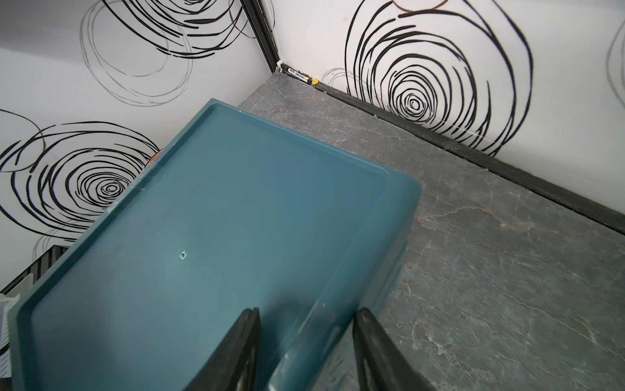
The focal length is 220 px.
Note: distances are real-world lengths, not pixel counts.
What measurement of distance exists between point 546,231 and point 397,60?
0.997 ft

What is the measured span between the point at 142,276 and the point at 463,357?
31.0 centimetres

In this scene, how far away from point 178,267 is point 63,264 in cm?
9.8

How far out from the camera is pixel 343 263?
3.71 inches

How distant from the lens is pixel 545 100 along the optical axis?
257 millimetres

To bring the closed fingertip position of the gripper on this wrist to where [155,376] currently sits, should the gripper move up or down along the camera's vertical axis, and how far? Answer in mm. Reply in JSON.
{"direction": "down", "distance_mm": 29}

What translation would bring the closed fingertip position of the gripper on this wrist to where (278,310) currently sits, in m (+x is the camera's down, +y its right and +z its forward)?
(-0.003, -0.013, 0.001)

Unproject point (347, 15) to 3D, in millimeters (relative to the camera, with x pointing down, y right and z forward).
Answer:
(-295, 72, 386)

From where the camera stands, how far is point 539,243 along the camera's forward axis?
0.852ft

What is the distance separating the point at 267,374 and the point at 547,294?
0.319m

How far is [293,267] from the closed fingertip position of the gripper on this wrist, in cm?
2.1

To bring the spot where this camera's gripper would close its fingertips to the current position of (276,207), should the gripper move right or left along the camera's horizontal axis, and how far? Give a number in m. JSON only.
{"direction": "left", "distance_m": 0.018}

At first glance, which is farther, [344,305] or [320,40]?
[320,40]

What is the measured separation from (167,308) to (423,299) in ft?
0.901

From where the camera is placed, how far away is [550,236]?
10.23 inches

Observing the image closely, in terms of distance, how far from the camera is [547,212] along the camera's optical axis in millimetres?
270

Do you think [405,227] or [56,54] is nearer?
[405,227]

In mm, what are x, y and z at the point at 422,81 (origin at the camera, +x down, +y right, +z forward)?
(-173, 190, 358)

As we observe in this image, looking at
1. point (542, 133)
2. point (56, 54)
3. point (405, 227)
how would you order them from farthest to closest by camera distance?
1. point (56, 54)
2. point (542, 133)
3. point (405, 227)

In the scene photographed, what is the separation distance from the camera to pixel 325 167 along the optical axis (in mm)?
126

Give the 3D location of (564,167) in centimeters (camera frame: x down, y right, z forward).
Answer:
(-3.3, 33.6, 28.4)

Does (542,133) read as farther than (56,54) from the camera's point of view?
No

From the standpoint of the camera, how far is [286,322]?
9.2 centimetres

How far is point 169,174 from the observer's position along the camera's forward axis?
17.0cm

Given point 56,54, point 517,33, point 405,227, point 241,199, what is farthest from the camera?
point 56,54

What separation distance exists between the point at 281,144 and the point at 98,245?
14.9 cm

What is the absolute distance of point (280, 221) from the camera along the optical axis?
4.74 inches
